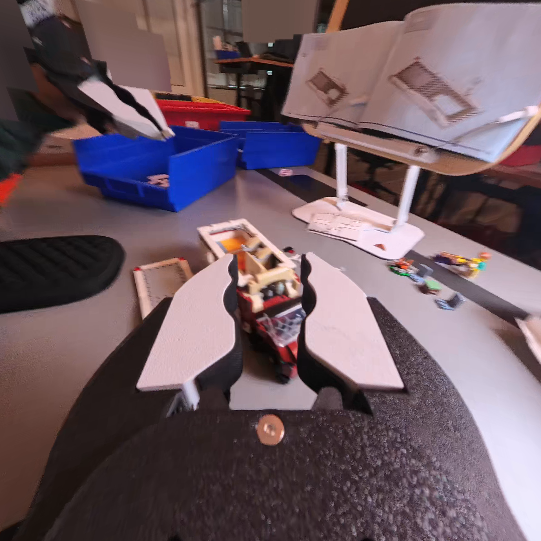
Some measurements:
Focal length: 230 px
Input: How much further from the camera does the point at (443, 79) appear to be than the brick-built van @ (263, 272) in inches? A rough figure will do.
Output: Around 2 inches deeper.
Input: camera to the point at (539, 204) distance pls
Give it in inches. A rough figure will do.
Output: Looks like 45 inches.
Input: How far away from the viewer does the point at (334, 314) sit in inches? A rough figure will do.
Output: The depth is 3 inches.
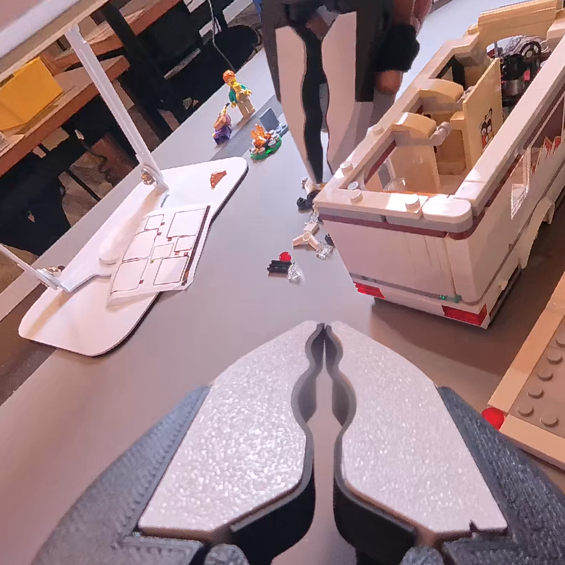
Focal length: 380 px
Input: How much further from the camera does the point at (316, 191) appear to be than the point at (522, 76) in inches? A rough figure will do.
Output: Around 4 inches deeper.
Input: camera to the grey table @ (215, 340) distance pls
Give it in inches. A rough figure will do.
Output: Looks like 10 inches.
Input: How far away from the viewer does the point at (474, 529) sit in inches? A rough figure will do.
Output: The depth is 2 inches.
